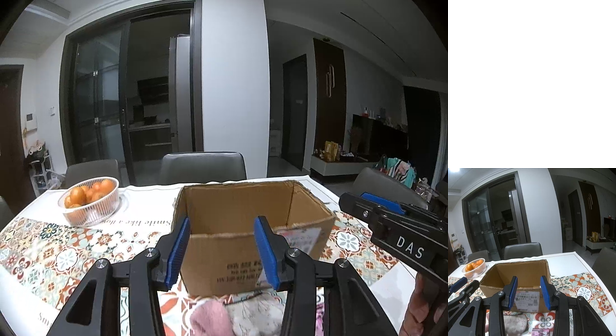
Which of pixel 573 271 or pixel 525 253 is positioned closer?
pixel 573 271

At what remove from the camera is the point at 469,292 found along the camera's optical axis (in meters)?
0.093

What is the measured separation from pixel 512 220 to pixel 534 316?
3.737 meters

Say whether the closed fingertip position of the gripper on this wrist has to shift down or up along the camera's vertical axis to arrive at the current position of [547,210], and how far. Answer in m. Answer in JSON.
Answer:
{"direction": "up", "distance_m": 0.775}

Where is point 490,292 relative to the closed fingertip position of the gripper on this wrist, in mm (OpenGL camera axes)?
(-125, -79, -72)

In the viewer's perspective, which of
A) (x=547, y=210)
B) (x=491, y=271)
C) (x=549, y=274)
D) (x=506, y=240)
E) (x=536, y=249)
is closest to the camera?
(x=549, y=274)

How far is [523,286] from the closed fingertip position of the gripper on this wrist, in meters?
0.268

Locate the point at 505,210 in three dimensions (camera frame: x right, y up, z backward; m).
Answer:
(-1.154, 1.895, -3.138)

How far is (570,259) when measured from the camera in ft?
1.798

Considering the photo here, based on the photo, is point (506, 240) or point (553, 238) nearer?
point (553, 238)

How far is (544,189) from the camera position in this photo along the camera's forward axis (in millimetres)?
1089

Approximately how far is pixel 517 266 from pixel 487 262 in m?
0.574

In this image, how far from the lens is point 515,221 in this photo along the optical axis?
160.0 centimetres

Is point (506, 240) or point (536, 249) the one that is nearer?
point (536, 249)

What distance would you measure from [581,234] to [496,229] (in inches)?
146.13

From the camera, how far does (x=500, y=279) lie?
1.141ft

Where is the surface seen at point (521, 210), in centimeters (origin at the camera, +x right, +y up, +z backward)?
(-17.4, 74.6, -128.7)

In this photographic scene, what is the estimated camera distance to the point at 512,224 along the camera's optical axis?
348.8 cm

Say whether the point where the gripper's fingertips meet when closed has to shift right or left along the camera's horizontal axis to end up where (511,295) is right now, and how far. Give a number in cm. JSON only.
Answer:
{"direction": "left", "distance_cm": 1.8}

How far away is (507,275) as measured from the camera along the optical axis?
1.136ft

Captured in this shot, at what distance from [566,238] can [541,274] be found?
3366 mm

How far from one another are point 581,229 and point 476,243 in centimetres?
329.2

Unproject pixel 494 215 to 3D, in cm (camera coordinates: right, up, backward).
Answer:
(-175.0, 178.9, -320.6)

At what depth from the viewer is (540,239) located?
145.6 cm

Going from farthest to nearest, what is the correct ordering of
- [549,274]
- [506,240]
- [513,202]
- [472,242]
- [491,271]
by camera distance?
[506,240]
[472,242]
[513,202]
[491,271]
[549,274]

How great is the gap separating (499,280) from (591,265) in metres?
1.946

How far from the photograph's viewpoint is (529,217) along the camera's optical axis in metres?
1.315
